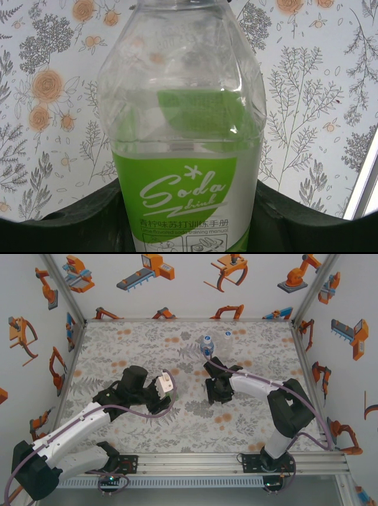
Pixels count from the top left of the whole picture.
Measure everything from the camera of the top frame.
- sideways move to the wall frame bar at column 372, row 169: 8 inches right
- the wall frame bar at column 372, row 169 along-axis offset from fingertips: 3 inches
